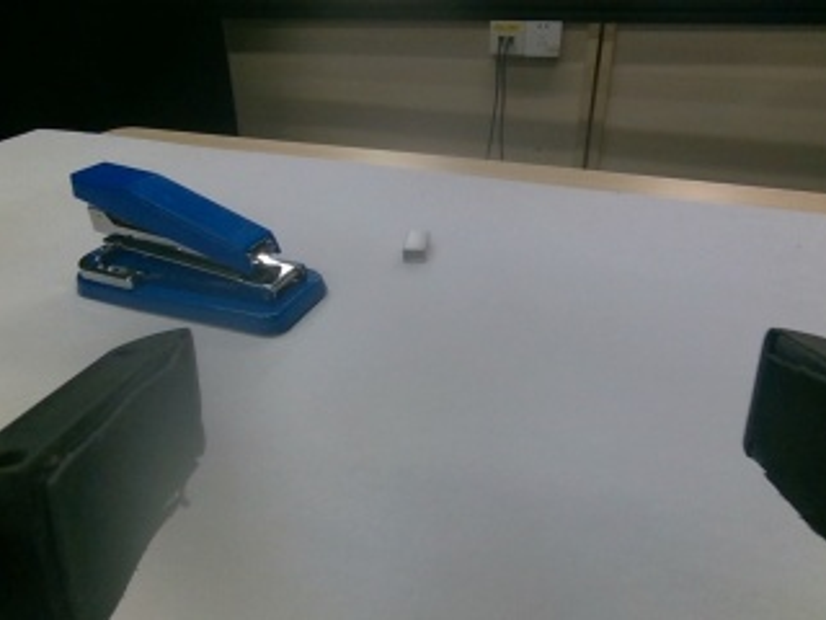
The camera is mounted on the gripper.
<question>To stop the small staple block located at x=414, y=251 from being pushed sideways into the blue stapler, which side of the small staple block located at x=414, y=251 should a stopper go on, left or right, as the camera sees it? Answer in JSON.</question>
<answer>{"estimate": "left"}</answer>
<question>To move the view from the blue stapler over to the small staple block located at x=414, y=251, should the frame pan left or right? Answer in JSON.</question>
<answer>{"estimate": "right"}</answer>
